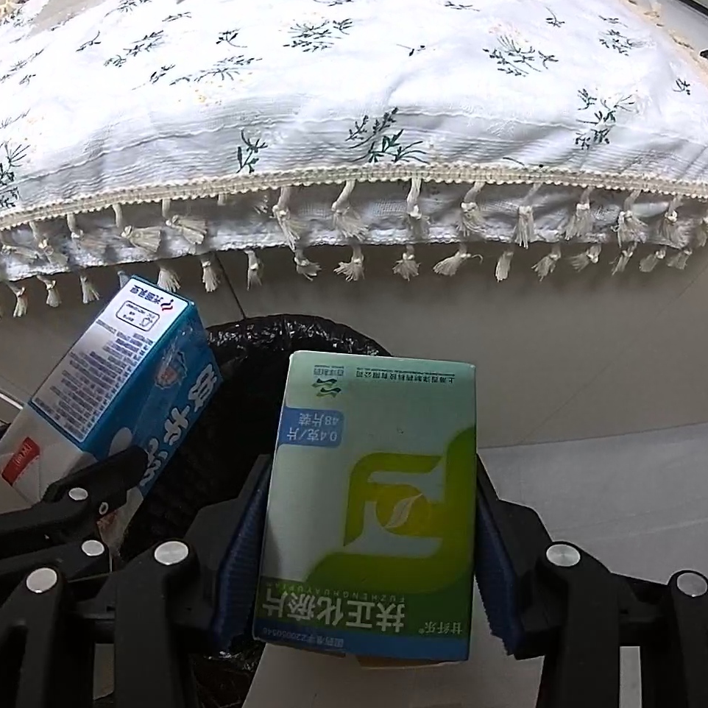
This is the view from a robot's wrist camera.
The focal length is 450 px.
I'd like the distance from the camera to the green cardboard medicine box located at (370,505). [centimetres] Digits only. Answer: 9.6
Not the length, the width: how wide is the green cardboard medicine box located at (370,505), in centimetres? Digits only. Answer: 4.6
